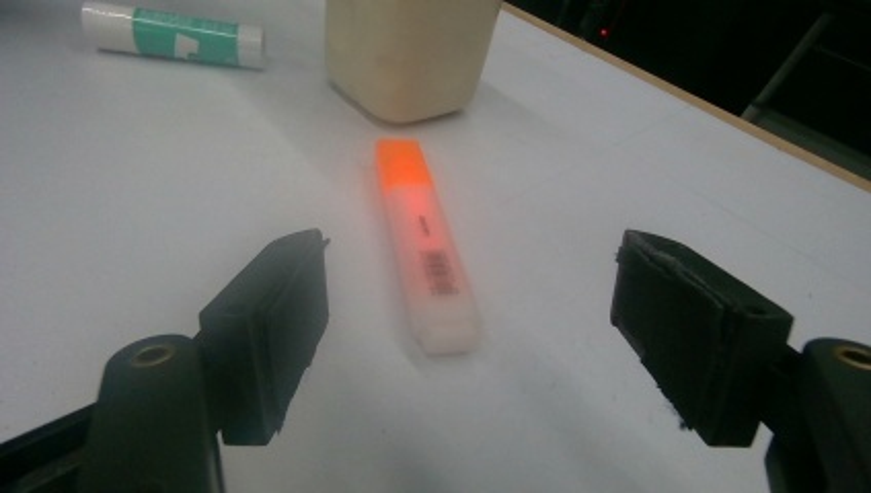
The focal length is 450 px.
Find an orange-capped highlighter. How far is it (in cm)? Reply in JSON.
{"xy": [442, 309], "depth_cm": 15.7}
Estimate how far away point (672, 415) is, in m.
0.163
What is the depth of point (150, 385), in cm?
5.8
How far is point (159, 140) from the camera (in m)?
0.216
